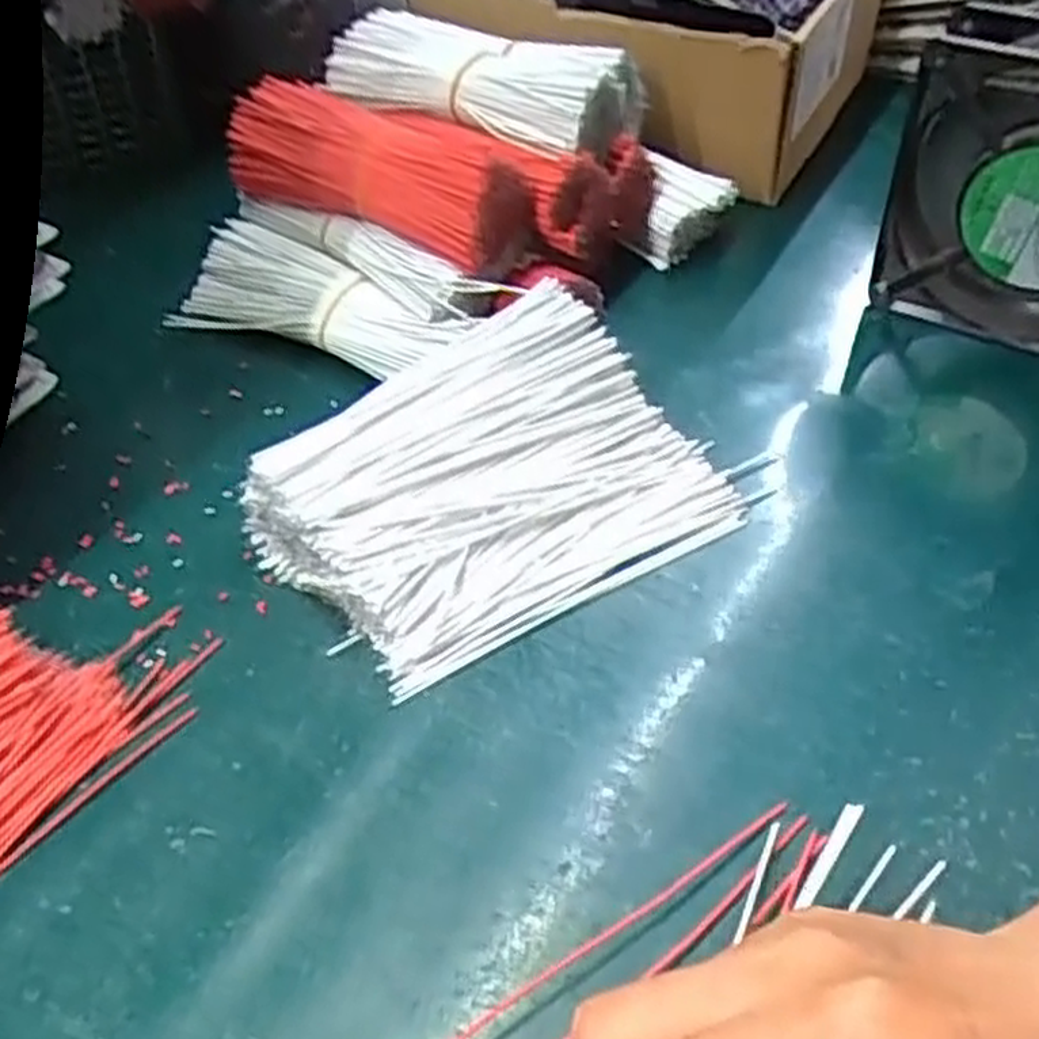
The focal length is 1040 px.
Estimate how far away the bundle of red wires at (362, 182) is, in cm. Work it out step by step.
Endpoints: (228, 123), (534, 230)
True size ≈ 13.9 cm
Size in pixels = √((534 − 228)² + (230 − 123)²) = 324 px
Distance = focal length × true size ÷ size in pixels = 1040 × 13.9 ÷ 324 = 44.6 cm
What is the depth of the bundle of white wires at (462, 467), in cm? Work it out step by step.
Endpoints: (266, 572), (628, 356)
True size ≈ 14.9 cm
Size in pixels = √((628 − 266)² + (572 − 356)²) = 422 px
Distance = focal length × true size ÷ size in pixels = 1040 × 14.9 ÷ 422 = 36.7 cm
